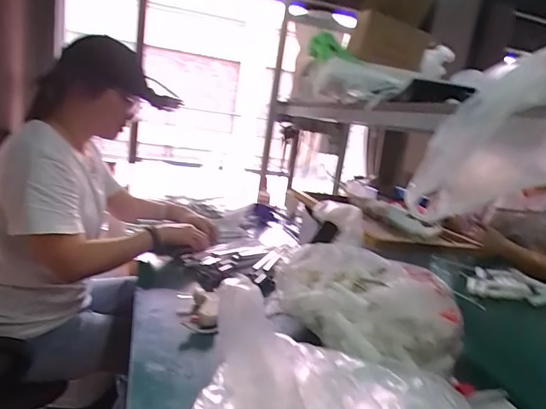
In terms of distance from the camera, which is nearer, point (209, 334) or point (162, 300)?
point (209, 334)

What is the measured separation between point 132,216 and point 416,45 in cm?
93.0

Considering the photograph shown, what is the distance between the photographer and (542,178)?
438mm

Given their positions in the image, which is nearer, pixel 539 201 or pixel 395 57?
pixel 395 57

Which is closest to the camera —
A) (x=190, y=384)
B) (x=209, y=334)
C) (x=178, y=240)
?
(x=190, y=384)

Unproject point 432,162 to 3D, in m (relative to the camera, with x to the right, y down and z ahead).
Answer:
(0.201, -0.053, 0.509)

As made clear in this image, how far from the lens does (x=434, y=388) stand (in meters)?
0.475

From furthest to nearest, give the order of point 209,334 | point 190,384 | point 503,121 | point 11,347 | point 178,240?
point 178,240
point 11,347
point 209,334
point 190,384
point 503,121

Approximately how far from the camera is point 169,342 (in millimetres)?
648

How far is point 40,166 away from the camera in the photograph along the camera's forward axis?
2.747 feet

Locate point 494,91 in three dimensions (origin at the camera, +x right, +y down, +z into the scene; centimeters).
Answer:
(25.3, -12.9, 46.3)

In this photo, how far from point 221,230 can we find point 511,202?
95.0cm

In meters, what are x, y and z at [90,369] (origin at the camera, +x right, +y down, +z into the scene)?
(-0.484, 0.438, 1.075)

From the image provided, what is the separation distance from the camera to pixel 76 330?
3.392ft

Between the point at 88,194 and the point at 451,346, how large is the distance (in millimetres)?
866

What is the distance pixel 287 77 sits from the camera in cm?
285.6

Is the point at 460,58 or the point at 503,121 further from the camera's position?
the point at 460,58

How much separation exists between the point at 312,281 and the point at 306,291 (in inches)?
3.21

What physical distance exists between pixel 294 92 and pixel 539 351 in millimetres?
1018

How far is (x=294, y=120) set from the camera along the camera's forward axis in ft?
4.788

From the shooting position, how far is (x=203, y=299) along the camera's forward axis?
0.773m

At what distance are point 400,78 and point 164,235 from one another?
0.669 meters

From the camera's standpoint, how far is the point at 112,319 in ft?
3.832
